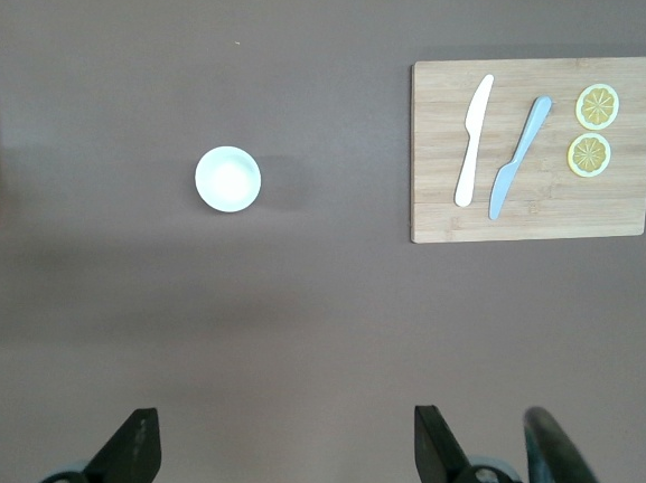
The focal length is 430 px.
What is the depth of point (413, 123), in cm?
56.8
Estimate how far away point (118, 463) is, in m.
0.12
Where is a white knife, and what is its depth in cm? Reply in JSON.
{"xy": [477, 107], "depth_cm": 56.4}
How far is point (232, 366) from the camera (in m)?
0.62
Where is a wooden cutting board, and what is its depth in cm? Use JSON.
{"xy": [552, 204], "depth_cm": 59.4}
